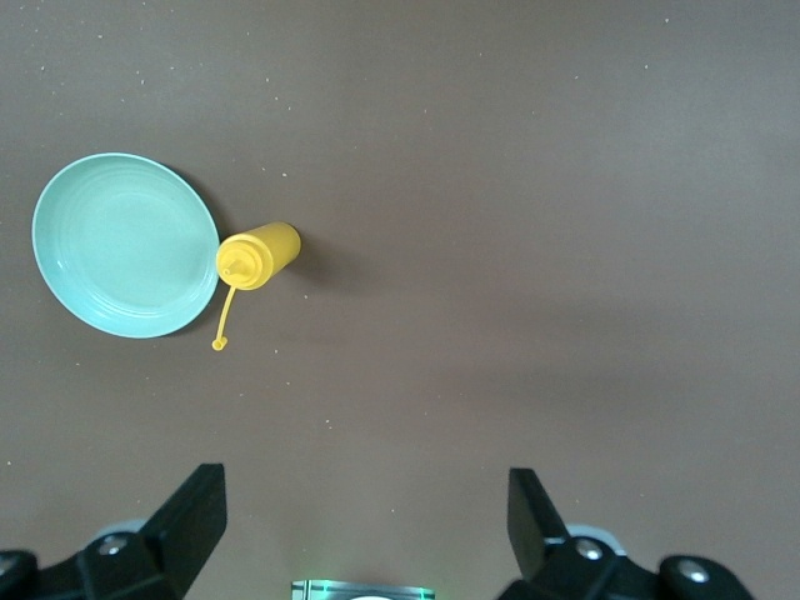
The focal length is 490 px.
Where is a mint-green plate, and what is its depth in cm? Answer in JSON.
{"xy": [126, 240], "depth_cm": 52.9}
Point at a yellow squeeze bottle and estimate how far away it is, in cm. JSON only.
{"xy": [254, 255], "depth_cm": 39.0}
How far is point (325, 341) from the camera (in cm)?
56.6
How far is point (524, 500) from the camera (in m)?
0.127
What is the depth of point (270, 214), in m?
0.528
